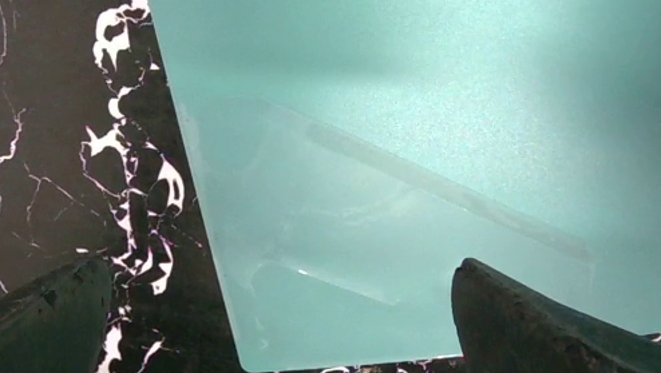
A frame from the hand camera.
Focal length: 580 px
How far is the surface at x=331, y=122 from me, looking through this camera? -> 26.9 cm.
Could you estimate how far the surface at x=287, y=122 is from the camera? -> 26.9 cm.
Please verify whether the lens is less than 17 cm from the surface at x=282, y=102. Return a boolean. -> False
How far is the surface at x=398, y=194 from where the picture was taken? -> 28.4 cm.
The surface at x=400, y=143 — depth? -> 27.3 cm.
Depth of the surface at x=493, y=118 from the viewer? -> 26.9 cm.
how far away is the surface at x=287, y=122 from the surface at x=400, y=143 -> 5.4 cm.
